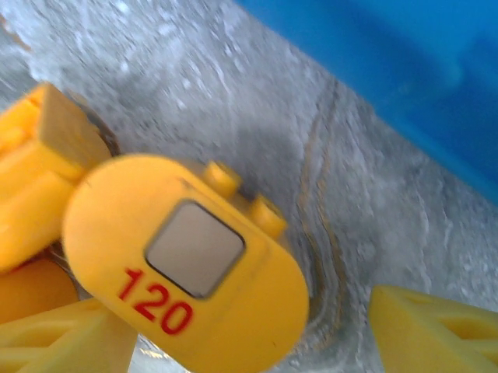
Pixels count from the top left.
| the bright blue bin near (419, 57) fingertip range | 8 cm |
